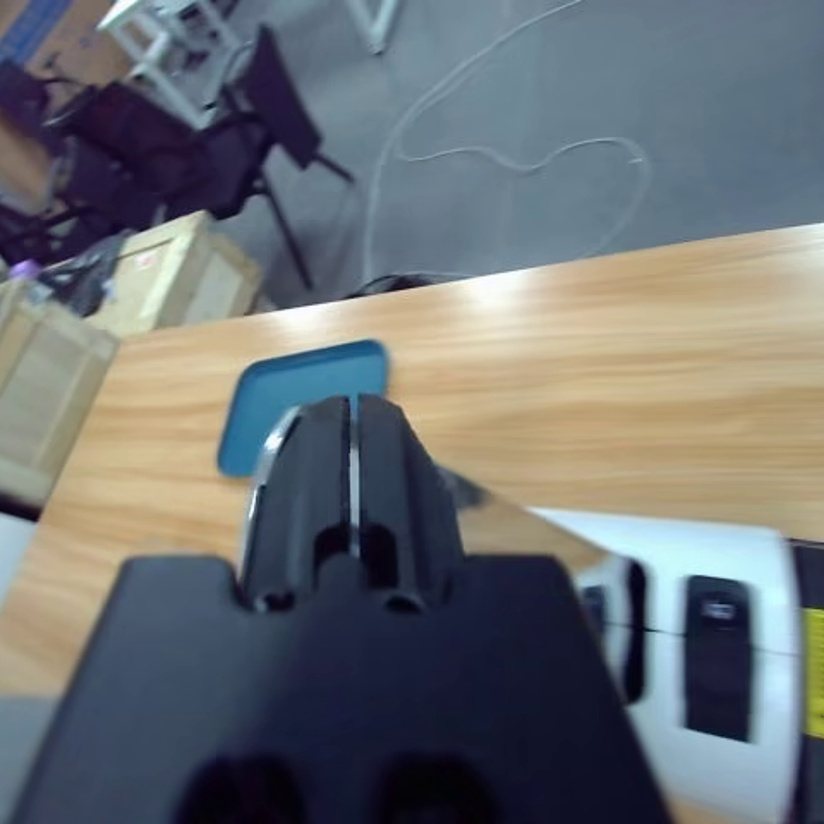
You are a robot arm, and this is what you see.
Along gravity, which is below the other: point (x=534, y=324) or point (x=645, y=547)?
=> It's point (x=534, y=324).
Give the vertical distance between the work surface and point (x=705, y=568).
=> It's 0.216 meters up.
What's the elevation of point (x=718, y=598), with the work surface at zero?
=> It's 0.217 meters up.
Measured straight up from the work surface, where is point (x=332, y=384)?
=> Its height is 0.000 meters.
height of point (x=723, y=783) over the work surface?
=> Its height is 0.204 meters.
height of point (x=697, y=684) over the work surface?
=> It's 0.216 meters up.
